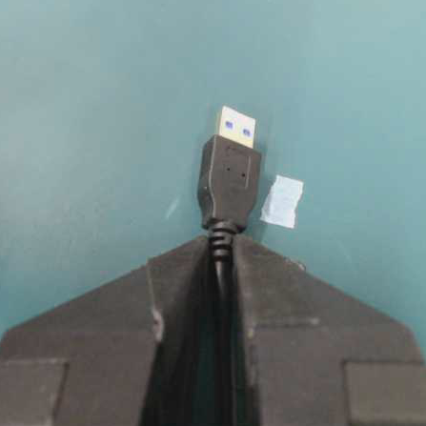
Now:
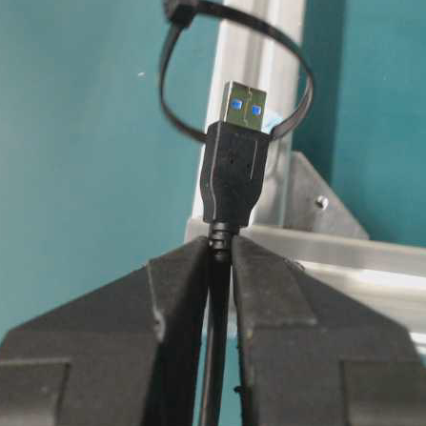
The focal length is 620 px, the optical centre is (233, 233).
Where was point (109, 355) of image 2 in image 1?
on the gripper
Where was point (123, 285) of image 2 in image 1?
on the gripper
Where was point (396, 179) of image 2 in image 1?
out of view
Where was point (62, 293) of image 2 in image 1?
out of view
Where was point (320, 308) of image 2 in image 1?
on the gripper
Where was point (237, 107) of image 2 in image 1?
moved
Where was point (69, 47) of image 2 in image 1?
out of view
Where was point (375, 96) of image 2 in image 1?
out of view
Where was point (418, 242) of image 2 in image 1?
out of view
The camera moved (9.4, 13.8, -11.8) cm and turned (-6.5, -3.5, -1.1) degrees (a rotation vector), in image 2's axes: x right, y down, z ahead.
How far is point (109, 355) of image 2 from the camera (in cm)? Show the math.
In image 1: it moves with the camera, so can't triangulate
Estimated depth ~ 7.4 cm
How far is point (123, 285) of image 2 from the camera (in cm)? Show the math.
In image 1: it moves with the camera, so can't triangulate
Estimated depth ~ 10.4 cm
